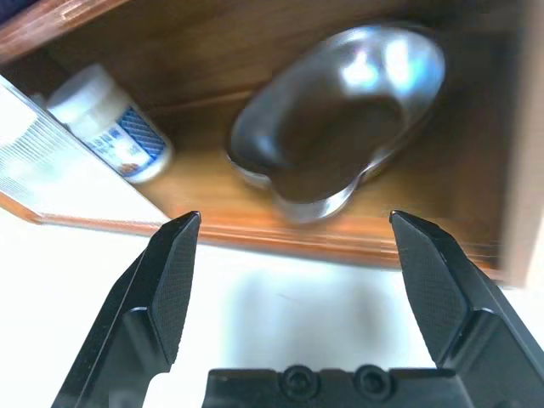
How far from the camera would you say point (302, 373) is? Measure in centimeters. 6.3
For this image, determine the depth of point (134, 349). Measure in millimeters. 69
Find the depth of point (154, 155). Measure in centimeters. 25.6
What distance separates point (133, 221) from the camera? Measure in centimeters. 29.7
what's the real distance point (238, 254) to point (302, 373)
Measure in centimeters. 16.8
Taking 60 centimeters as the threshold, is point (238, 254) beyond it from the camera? nope
